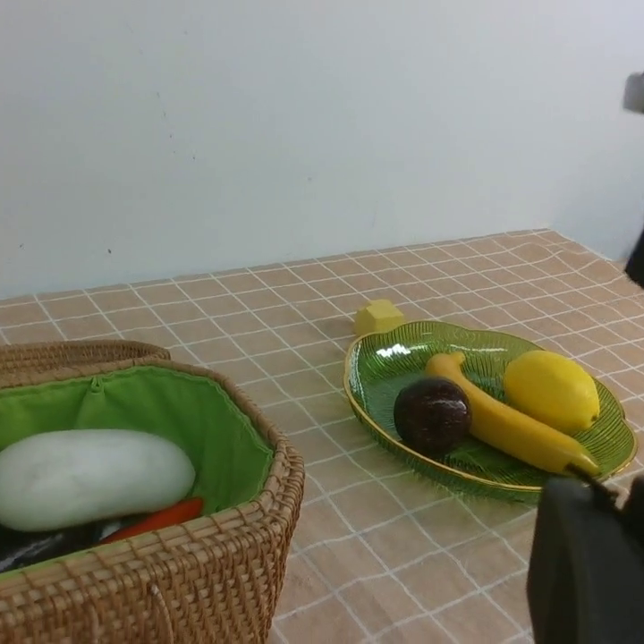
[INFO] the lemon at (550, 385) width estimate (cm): 9
